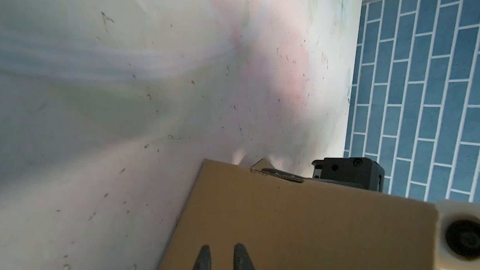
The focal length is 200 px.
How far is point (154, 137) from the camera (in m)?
0.153
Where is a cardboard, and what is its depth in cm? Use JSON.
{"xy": [374, 242], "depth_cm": 9.5}
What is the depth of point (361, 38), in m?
0.675
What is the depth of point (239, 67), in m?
0.218
